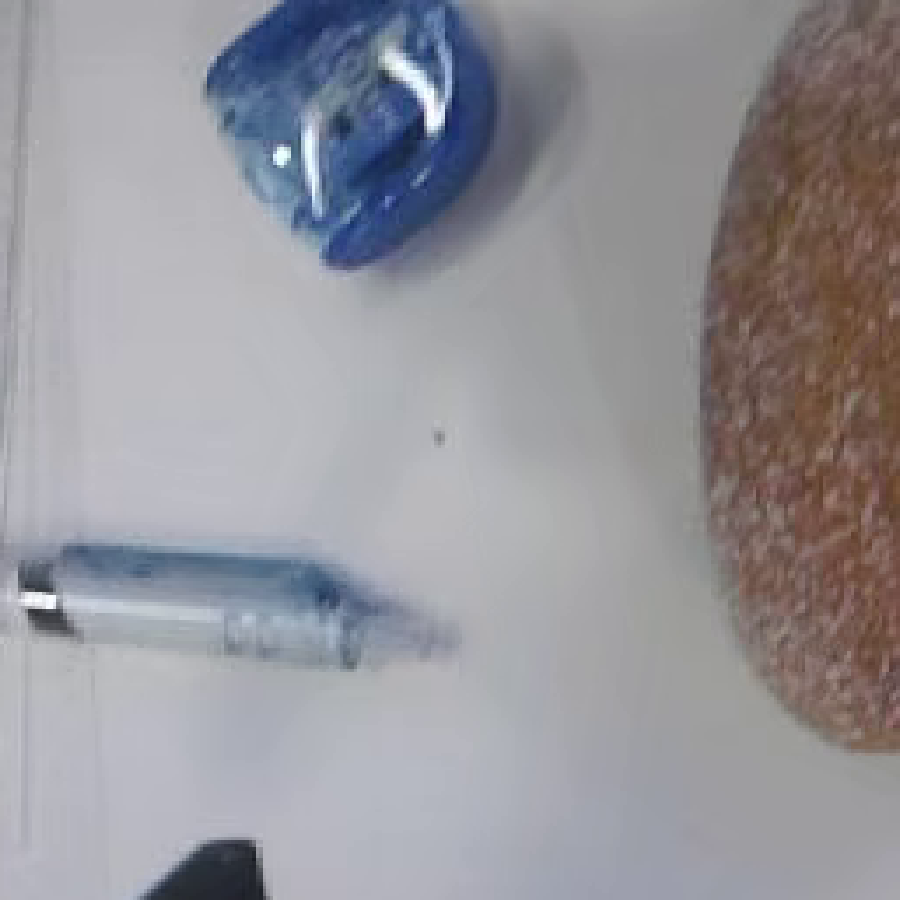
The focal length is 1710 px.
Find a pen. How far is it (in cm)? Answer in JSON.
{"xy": [22, 593], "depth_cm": 26.8}
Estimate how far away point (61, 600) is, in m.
0.266
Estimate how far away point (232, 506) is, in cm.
27.4
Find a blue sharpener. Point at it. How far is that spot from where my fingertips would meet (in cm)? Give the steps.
Where the fingertips would meet: pixel (671, 880), depth: about 12.1 cm
Blue sharpener: pixel (358, 110), depth: about 25.6 cm
Forward = object depth - fingertip depth = 25.6 - 12.1 = 13.5 cm
Right of the fingertips: about -4.8 cm
Down from the fingertips: about -8.6 cm
Total distance = sqrt(forward^2 + right^2 + down^2) = sqrt(13.5^2 + (-4.8)^2 + (-8.6)^2) = 16.7 cm
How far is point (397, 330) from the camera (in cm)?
27.3
